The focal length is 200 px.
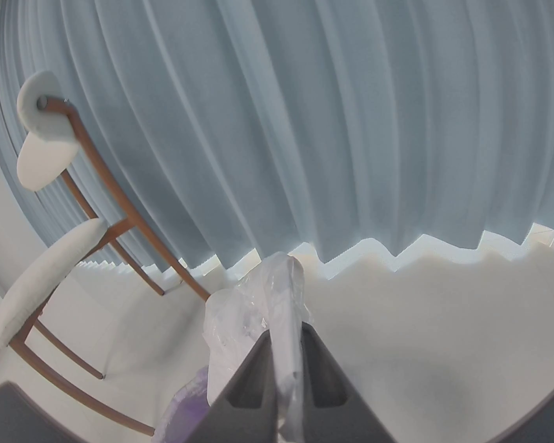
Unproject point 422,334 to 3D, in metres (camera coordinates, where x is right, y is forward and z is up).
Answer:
(0.323, 0.345, -0.254)

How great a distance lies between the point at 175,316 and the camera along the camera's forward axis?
0.658 metres

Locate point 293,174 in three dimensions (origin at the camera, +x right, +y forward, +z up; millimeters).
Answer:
(37, 460, 108)

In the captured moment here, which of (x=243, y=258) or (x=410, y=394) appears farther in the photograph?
(x=243, y=258)

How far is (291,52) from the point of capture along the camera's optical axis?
327 mm

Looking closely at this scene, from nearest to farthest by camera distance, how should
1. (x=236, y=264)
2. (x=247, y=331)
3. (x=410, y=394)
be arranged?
(x=247, y=331), (x=410, y=394), (x=236, y=264)

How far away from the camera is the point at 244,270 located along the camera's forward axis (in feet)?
2.494

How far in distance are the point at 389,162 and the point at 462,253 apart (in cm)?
37.7

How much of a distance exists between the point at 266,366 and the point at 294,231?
0.605m

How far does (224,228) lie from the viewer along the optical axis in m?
0.696

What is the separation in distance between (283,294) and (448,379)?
0.461 m

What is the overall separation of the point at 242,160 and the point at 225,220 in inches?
9.74

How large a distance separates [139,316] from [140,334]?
10.2cm

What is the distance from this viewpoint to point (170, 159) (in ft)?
1.783

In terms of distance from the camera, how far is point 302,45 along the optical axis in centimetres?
32.6

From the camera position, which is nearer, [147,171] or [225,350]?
[225,350]

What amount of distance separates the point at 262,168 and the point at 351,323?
0.465m

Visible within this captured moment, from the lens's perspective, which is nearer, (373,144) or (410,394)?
(410,394)

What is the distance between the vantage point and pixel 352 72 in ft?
1.156

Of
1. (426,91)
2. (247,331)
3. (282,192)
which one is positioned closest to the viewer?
(247,331)

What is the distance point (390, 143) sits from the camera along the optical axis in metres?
0.365

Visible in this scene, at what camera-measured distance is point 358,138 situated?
44.1cm

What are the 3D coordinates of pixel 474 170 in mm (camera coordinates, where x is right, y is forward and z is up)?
(440, 323, 119)
